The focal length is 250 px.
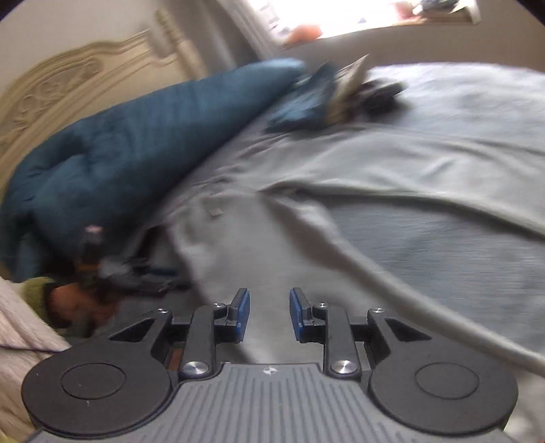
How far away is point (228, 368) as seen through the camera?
0.06 metres

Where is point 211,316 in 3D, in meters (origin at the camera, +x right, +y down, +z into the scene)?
(-0.021, 0.029, 0.083)

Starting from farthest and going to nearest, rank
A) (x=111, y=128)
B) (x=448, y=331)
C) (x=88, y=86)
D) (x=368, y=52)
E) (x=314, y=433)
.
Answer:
(x=368, y=52) > (x=88, y=86) > (x=111, y=128) > (x=448, y=331) > (x=314, y=433)

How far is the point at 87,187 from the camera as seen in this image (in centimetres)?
57.2

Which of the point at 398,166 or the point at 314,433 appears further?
the point at 398,166

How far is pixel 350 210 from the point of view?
1.259ft

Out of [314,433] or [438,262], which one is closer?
[314,433]

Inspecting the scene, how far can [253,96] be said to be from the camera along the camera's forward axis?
84.9cm

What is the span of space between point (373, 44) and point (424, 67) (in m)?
0.73

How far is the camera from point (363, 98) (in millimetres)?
528

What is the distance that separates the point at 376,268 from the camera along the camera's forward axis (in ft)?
0.99

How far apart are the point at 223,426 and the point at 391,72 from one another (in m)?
1.06

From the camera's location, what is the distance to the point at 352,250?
13.28 inches

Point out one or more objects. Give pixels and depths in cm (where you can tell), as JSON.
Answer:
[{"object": "bed", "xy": [460, 239], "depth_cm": 26.7}, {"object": "cream headboard", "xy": [51, 95]}, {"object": "dark teal duvet", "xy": [119, 164], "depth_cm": 61.9}]

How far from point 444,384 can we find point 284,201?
0.42m

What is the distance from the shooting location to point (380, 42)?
1.13 metres

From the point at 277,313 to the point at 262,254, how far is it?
0.11 meters

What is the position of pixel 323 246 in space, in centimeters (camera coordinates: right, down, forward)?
(7.3, 2.0, 35.7)
